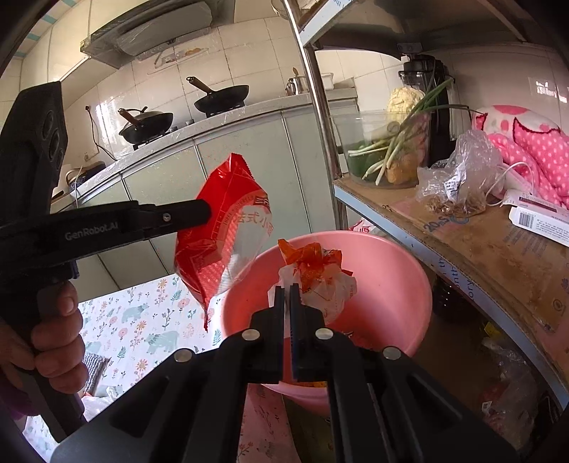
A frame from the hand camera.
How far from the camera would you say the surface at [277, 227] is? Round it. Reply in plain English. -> The surface at [277, 227] appears at a camera distance of 1.08 metres.
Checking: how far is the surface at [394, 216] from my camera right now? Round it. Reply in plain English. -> In camera coordinates, the surface at [394, 216] has a depth of 0.32 metres.
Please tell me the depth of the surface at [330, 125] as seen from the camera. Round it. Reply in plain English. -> The surface at [330, 125] sits 0.47 metres from the camera.
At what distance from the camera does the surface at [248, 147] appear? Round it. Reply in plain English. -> The distance between the lens and the surface at [248, 147] is 0.88 metres.
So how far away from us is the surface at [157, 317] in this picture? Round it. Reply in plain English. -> In this image, the depth of the surface at [157, 317] is roughly 0.29 metres.
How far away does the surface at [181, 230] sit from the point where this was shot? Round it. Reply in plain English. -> The surface at [181, 230] has a depth from the camera of 0.14 metres.
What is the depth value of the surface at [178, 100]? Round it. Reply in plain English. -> Measured from the camera, the surface at [178, 100] is 1.14 metres away.
